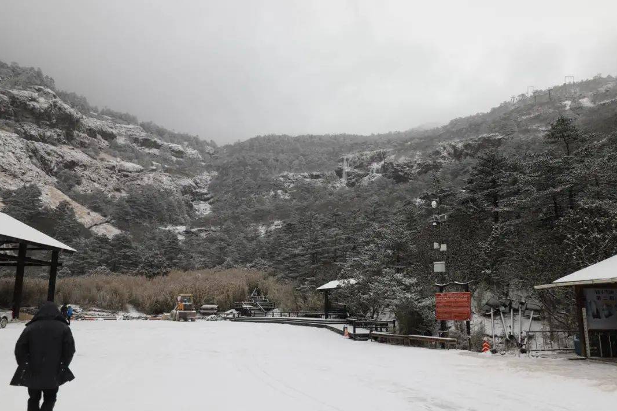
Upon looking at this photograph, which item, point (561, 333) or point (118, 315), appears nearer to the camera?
point (561, 333)

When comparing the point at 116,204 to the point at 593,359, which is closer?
the point at 593,359

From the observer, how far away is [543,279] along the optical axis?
14.0 m

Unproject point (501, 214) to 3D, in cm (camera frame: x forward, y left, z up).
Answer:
(2423, -1153, -56)

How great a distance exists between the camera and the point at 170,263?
39.4 meters

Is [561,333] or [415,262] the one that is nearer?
[561,333]

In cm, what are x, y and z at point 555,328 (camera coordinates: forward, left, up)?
(1375, -839, -419)

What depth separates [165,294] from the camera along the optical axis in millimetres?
28869

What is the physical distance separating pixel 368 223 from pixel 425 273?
14145mm

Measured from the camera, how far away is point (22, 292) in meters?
23.9

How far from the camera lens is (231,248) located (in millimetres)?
47264

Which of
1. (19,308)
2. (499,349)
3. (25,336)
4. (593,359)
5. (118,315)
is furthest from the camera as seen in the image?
(118,315)

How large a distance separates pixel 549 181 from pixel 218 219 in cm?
6071

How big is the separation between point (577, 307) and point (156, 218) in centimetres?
7062

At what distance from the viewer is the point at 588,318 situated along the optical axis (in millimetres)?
10475

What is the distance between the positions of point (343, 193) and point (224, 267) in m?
32.2

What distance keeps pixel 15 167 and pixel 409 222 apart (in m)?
61.7

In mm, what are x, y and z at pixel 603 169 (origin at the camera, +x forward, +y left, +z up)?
(17168, -12531, 1543)

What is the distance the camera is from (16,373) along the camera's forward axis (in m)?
3.94

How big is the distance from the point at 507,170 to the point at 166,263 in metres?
30.4

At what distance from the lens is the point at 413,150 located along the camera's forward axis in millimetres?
77976

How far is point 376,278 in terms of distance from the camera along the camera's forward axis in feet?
58.4

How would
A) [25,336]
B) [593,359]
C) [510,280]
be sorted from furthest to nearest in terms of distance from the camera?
[510,280] → [593,359] → [25,336]
